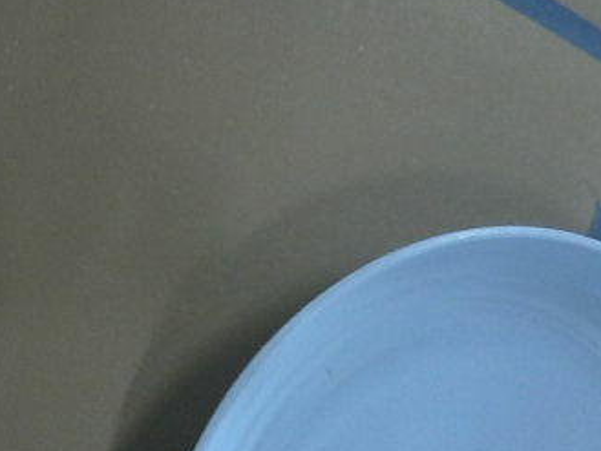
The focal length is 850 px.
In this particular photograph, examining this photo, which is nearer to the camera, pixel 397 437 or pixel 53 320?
pixel 53 320

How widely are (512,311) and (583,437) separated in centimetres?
4.9

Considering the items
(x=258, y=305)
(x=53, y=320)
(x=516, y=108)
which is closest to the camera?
(x=53, y=320)

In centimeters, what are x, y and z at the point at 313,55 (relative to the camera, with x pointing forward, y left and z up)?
(23.8, -0.3, 4.7)

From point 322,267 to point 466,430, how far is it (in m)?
0.065

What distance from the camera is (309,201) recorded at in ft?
0.775

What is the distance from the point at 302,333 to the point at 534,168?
10.0 centimetres

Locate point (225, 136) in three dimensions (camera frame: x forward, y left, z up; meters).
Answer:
(0.227, 0.020, 0.024)

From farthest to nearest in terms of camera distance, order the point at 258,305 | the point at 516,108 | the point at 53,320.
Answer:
1. the point at 516,108
2. the point at 258,305
3. the point at 53,320

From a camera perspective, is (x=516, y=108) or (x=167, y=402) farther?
(x=516, y=108)

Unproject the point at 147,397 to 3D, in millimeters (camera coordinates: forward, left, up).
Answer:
(217, 39, -44)

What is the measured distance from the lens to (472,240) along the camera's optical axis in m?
0.228

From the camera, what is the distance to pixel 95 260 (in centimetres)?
21.3

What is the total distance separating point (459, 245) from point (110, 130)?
96 millimetres

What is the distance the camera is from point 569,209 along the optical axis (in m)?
0.270

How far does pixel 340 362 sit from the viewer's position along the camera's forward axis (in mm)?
227

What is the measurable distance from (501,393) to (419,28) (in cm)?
11.0

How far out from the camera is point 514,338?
25.5cm

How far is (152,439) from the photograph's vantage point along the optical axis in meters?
0.217

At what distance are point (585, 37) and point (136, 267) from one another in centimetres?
16.0

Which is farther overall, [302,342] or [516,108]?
[516,108]

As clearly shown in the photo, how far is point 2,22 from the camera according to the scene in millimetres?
206

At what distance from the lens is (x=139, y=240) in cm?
21.7
